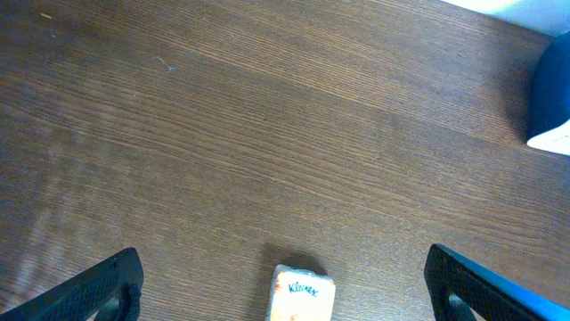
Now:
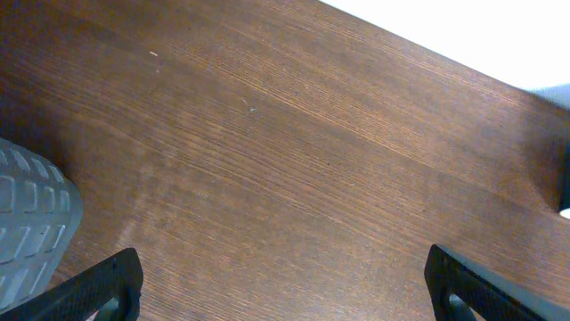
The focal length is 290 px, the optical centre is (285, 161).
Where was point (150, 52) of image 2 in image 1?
[42, 14]
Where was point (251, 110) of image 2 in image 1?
[170, 69]
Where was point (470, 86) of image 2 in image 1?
[421, 15]
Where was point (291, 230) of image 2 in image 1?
[229, 197]
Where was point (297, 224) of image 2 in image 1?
[235, 190]
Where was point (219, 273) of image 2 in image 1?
[152, 254]
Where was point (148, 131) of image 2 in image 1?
[51, 107]
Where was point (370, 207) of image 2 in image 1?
[317, 161]
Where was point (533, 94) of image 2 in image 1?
[493, 17]
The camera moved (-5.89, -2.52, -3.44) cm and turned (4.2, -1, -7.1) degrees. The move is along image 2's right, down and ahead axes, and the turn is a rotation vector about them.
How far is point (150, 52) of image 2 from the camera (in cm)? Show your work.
In image 1: (42, 14)
Lens distortion: small
Without the rotation = (42, 14) rotated by (-4.2, 1, 7.1) degrees = (77, 15)
Parallax in x = 77 - 150 = -73 px
Pixels from centre = 77 - 285 = -208 px
Depth = (focal length * move right - pixels from centre * move ahead) / parallax = (290 * (-5.89) - (-208) * (-3.44)) / (-73) = (-1708.1 - 715.52) / (-73) = -2423.62 / (-73) = 33.2 cm
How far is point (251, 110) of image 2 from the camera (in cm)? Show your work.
In image 1: (170, 69)
Lens distortion: small
Without the rotation = (170, 69) rotated by (-4.2, 1, 7.1) degrees = (189, 80)
Parallax in x = 189 - 251 = -62 px
Pixels from centre = 189 - 285 = -96 px
Depth = (focal length * move right - pixels from centre * move ahead) / parallax = (290 * (-5.89) - (-96) * (-3.44)) / (-62) = (-1708.1 - 330.24) / (-62) = -2038.34 / (-62) = 32.9 cm
